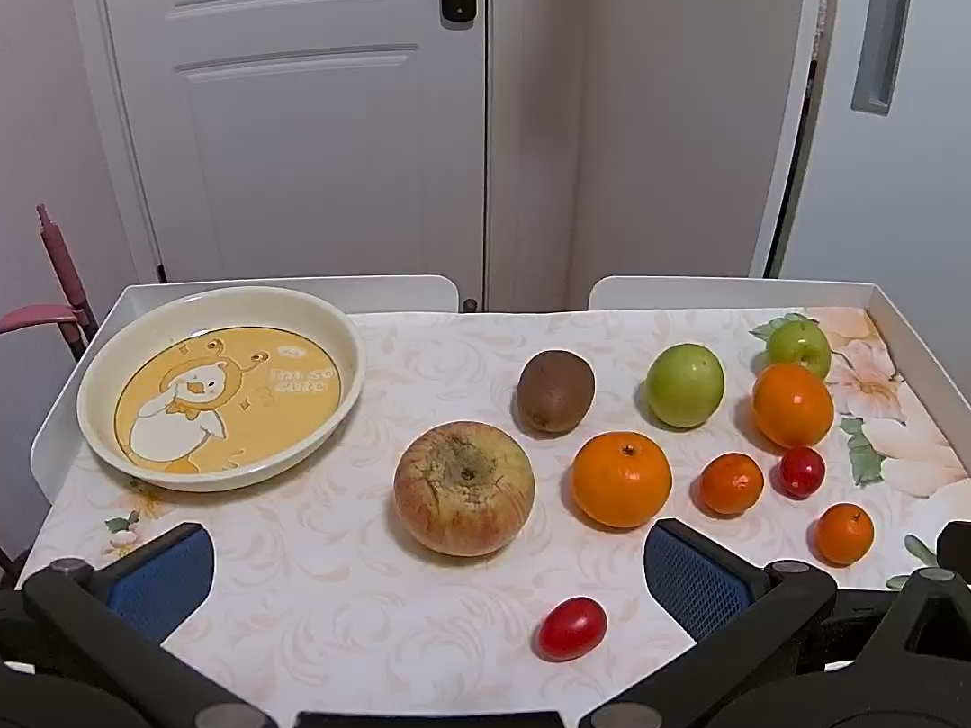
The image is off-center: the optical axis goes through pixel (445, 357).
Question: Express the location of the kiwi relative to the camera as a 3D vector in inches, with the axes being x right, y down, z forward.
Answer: (3.1, 0.3, 16.6)

